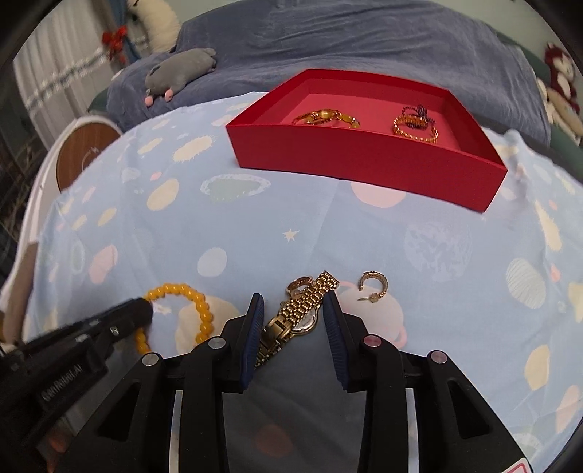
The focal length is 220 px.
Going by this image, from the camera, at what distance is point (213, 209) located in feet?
0.61

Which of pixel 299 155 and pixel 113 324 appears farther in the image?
pixel 299 155

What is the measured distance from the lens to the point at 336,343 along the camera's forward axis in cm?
9.0

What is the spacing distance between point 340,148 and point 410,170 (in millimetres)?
58

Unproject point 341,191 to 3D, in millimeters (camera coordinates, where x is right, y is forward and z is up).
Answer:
(40, 177, 43)

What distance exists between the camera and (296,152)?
0.586 ft

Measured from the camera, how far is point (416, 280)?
12.5 centimetres

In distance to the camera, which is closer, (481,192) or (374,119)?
(481,192)

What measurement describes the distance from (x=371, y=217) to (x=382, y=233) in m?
0.02

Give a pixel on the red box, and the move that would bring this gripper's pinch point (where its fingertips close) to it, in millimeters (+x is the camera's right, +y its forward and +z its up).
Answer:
(364, 164), offset (55, 35, 100)

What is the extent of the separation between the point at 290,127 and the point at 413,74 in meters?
0.86

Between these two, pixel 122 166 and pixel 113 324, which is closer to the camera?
pixel 113 324

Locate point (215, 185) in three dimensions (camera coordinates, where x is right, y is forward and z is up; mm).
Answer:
(-75, 206, 58)

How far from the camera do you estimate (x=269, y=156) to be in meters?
0.19

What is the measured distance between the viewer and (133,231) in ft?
0.61

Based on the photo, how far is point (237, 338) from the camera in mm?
85

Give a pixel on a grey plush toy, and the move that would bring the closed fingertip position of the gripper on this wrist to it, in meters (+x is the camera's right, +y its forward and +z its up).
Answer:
(179,71), offset (-0.553, 0.617, 0.881)

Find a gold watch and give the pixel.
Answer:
(302, 309)

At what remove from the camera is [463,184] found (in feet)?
0.45

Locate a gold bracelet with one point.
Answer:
[327,118]

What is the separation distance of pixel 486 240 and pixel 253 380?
19.2 cm
